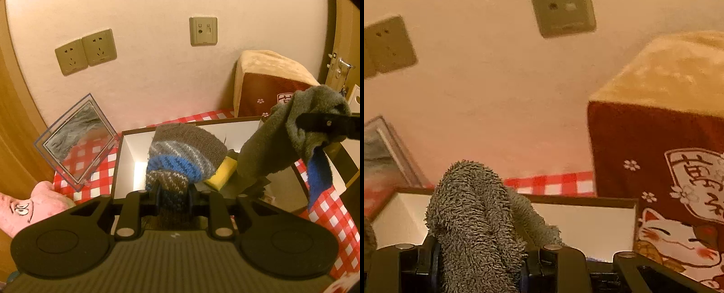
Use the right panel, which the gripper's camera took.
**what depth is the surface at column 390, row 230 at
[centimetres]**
44.9 cm

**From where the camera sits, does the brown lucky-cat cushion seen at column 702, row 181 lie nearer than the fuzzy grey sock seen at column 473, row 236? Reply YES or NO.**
NO

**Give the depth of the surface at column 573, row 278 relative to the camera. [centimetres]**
8.0 cm

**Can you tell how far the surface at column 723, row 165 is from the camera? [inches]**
10.8 in

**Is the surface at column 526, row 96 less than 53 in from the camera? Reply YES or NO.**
YES

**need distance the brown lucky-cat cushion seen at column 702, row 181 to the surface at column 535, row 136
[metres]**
0.339 m

